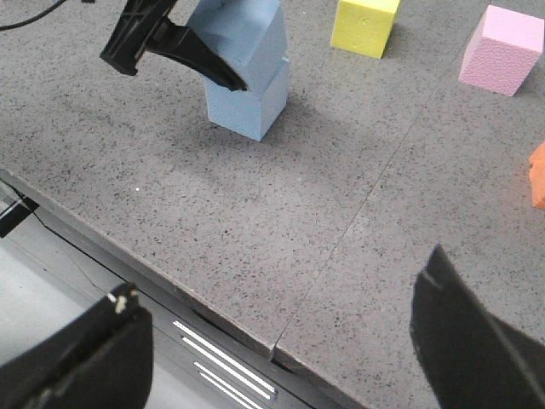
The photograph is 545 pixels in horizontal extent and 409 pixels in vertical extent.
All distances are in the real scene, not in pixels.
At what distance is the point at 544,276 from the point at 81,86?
1.546 feet

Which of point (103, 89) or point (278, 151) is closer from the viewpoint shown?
point (278, 151)

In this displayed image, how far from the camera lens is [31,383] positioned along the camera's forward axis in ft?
0.23

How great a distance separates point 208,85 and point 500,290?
0.989 feet

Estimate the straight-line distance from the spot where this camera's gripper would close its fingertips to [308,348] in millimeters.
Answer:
207

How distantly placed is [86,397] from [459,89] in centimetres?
48.1

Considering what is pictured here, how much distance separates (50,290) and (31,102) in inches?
32.04

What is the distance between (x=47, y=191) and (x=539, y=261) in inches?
16.75

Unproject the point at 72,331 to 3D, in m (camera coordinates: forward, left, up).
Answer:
(0.087, 0.041, -0.028)

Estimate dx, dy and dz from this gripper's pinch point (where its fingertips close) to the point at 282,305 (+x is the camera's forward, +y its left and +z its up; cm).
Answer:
(20.6, -0.6, -5.3)

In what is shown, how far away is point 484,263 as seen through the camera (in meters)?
0.35

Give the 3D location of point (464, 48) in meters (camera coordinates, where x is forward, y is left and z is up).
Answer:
(0.508, -0.233, 0.175)

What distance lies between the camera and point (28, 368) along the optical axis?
7.4cm

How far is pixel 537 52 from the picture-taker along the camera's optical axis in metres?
0.42

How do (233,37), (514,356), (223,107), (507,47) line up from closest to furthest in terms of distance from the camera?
(514,356) → (233,37) → (223,107) → (507,47)

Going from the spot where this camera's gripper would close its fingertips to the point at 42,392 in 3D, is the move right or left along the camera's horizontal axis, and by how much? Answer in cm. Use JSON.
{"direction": "left", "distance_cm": 3.9}

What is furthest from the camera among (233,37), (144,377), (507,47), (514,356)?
(507,47)

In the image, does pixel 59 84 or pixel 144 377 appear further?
pixel 59 84

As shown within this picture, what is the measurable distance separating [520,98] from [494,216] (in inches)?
6.66

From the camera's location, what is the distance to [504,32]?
16.93 inches

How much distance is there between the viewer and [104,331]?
0.09 m

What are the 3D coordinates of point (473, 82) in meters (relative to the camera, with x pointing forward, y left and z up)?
(0.468, -0.225, 0.124)

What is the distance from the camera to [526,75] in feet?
1.44

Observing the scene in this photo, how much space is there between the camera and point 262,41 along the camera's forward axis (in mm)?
320

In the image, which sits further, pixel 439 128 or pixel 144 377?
pixel 439 128

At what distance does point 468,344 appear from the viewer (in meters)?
0.09

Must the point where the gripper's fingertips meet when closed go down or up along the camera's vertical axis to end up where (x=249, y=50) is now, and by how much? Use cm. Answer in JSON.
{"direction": "up", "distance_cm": 14.0}
